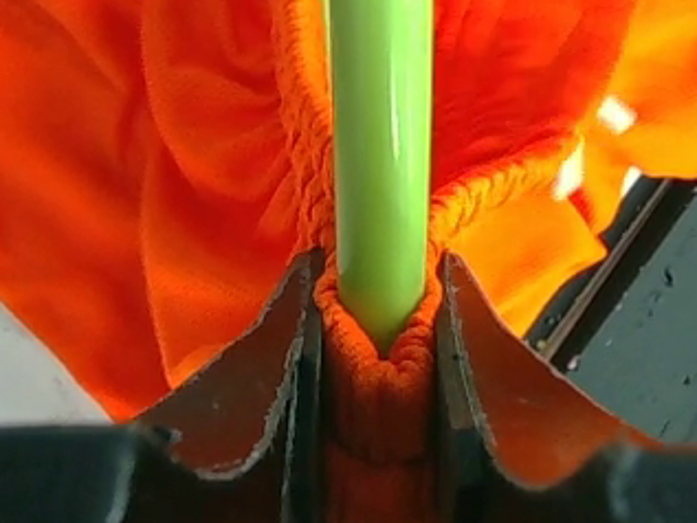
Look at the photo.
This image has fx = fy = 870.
### I want to know how far the fabric @ (x=119, y=73) is from the point at (x=168, y=249). Say it as you would aloud.
Five centimetres.

### Which is the more distant of the point at (x=168, y=249) and the point at (x=566, y=354)?
The point at (x=566, y=354).

### Camera distance of the fabric @ (x=119, y=73)? Say it as you would aloud.
Twenty-four centimetres.

### The point at (x=581, y=194) closer than 42 centimetres to the lens? Return a boolean.
True

### Need the farther of the point at (x=489, y=5) and the point at (x=693, y=51) from the camera.
The point at (x=693, y=51).

### Report the depth value at the point at (x=104, y=176). Say it as you would aloud.
Twenty-five centimetres.

### At what distance from the camera does the point at (x=144, y=53) appear? Say it as you would aloud.
Twenty-two centimetres.

### The point at (x=144, y=53) to the point at (x=581, y=194), how far? Say it as you would aloud.
Fifteen centimetres.

